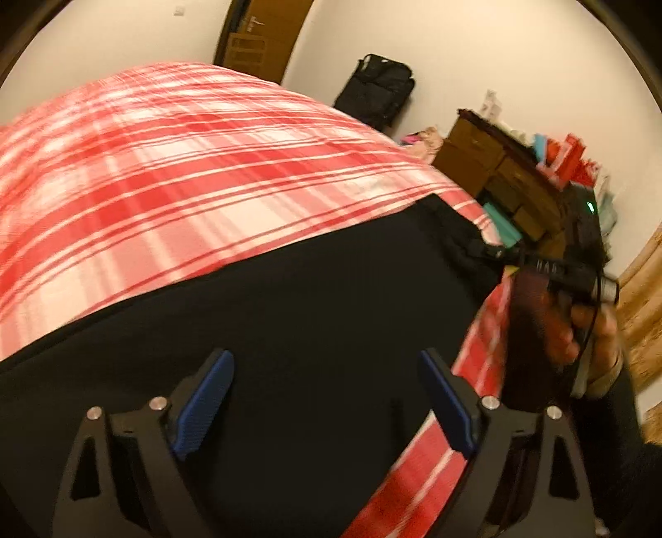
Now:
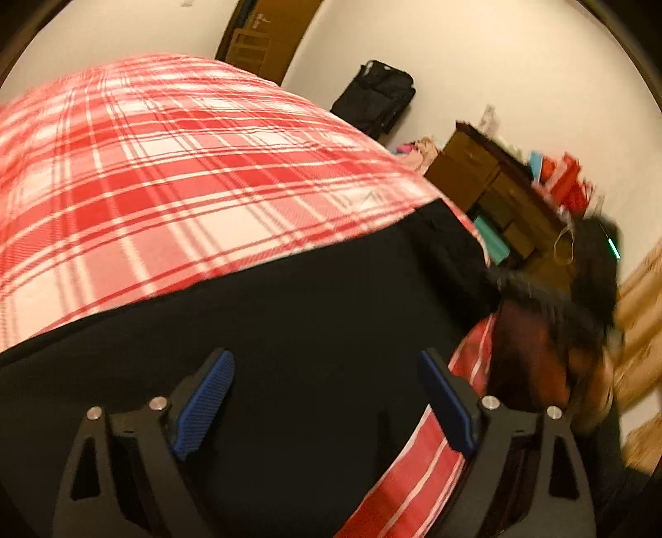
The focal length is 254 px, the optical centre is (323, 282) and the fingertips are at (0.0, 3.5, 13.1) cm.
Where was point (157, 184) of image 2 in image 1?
[173, 182]
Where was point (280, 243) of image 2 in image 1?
[298, 229]
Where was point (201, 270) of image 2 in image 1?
[225, 256]
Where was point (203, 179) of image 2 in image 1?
[218, 176]
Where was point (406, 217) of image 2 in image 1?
[416, 202]
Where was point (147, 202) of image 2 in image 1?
[166, 199]
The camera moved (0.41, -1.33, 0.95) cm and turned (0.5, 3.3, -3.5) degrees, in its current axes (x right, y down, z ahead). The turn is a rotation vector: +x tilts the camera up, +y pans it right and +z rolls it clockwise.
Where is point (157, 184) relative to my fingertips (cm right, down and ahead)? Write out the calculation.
Same point in image 1: (173, 182)
Lens distortion: significant, but it mostly cancels in the depth
Without the rotation = (173, 182) rotated by (-0.5, -3.3, 3.5) degrees = (160, 171)
Disparity in y = 171 - 184 = -13 px
Pixels from centre = 171 - 282 = -111 px
Depth = (focal length × move down - pixels from centre × move ahead) / disparity = (254 × (-1.33) - (-111) × 0.95) / (-13) = (-337.82 - (-105.45)) / (-13) = -232.37 / (-13) = 17.9 cm
Right of the camera ≈ -14.8 cm
Down from the camera ≈ -8.8 cm
From the fingertips = (right, down, depth) - fingertips = (-14.8, -8.8, 17.9) - (0.0, 3.5, 13.1) = (-14.8, -12.3, 4.8) cm
Is that point where the fingertips would close? no
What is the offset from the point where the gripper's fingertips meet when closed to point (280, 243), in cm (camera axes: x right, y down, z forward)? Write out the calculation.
Same point in image 1: (298, 229)
Lens distortion: small
Without the rotation = (298, 229) rotated by (-0.5, -3.3, 3.5) degrees = (286, 229)
Disparity in y = 229 - 243 = -14 px
Pixels from centre = 229 - 282 = -53 px
Depth = (focal length × move down - pixels from centre × move ahead) / disparity = (254 × (-1.33) - (-53) × 0.95) / (-14) = (-337.82 - (-50.35)) / (-14) = -287.47 / (-14) = 20.5 cm
Right of the camera = (x - centre x) × depth / focal length = (280 - 323) × 20.5 / 254 = -3.5 cm
Down from the camera = (y - centre y) × depth / focal length = (243 - 282) × 20.5 / 254 = -3.1 cm
From the fingertips = (right, down, depth) - fingertips = (-3.5, -3.1, 20.5) - (0.0, 3.5, 13.1) = (-3.5, -6.6, 7.4) cm
Is that point where the fingertips would close? no
